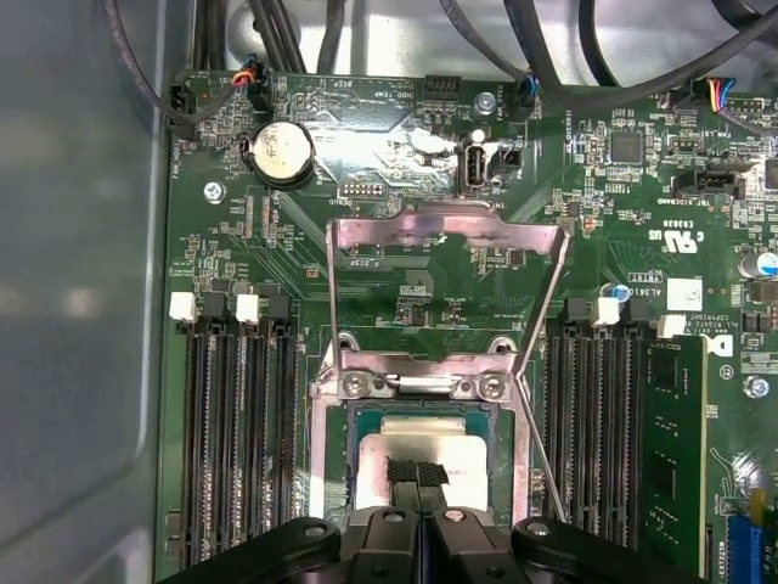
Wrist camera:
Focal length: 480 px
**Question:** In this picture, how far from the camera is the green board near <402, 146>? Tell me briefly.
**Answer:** The camera is separated from the green board near <402, 146> by 172 mm.

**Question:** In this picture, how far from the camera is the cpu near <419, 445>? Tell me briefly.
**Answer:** The camera is separated from the cpu near <419, 445> by 161 mm.

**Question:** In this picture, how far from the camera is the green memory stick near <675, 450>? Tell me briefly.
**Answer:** The camera is separated from the green memory stick near <675, 450> by 149 mm.

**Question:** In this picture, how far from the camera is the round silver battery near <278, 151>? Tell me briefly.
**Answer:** The camera is separated from the round silver battery near <278, 151> by 164 mm.

